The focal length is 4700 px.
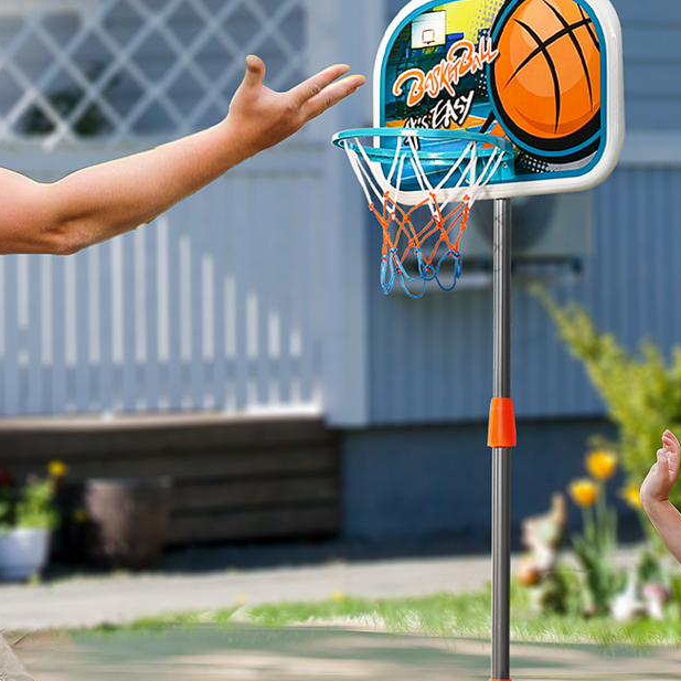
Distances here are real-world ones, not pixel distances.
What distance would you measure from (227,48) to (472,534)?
2.86 m

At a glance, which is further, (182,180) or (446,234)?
(446,234)

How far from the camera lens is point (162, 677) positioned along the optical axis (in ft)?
50.6

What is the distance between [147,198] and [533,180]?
3.58 ft

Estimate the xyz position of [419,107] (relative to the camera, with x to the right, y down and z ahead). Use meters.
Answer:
(0.14, -0.40, 8.17)

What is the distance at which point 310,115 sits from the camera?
6875 mm

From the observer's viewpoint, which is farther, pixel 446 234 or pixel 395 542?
pixel 395 542

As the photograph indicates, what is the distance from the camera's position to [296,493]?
23.5 m

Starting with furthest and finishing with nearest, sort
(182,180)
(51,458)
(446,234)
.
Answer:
1. (51,458)
2. (446,234)
3. (182,180)

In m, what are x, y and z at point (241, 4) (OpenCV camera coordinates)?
(-0.53, -1.80, 25.29)

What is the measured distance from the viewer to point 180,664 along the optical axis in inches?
626

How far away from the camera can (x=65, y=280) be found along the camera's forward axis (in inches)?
867

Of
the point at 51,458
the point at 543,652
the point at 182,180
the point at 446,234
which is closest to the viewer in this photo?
the point at 182,180

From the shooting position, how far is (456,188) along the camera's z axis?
8.00 meters

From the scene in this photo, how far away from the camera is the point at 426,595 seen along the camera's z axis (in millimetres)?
19741

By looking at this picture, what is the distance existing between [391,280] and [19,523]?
12.5 m

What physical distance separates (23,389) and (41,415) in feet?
0.88

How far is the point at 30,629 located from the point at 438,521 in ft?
24.0

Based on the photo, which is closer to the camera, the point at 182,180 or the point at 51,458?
the point at 182,180

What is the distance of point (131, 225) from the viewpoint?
7139 millimetres

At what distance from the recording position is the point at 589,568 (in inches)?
708

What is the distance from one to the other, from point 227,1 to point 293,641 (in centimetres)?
892

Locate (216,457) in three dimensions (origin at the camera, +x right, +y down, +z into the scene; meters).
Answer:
(-0.60, 0.57, 22.77)
